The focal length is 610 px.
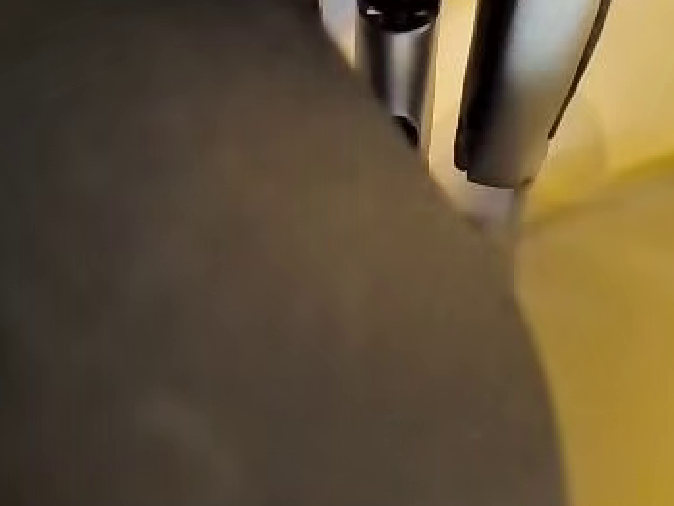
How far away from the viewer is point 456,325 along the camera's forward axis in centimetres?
6.4

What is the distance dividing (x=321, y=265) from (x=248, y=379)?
11 mm

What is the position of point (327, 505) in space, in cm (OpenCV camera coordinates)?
(-0.1, 2.0, 4.9)

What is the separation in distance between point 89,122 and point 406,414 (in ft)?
0.118

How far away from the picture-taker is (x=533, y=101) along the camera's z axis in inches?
3.52

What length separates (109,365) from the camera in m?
0.042

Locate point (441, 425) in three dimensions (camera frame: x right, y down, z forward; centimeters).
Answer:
(1.0, 1.7, 5.9)

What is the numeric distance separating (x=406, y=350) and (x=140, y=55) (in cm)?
3.4

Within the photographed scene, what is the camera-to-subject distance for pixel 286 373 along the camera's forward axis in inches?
1.95

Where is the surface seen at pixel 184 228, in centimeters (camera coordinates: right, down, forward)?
(-1.1, -0.2, 4.6)

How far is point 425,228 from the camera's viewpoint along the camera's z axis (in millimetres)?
62

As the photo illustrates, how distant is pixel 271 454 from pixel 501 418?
0.098 feet

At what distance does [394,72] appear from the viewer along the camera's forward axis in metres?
0.101

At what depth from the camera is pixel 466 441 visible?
61 mm

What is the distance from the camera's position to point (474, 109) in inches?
3.72

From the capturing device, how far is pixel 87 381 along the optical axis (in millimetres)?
41
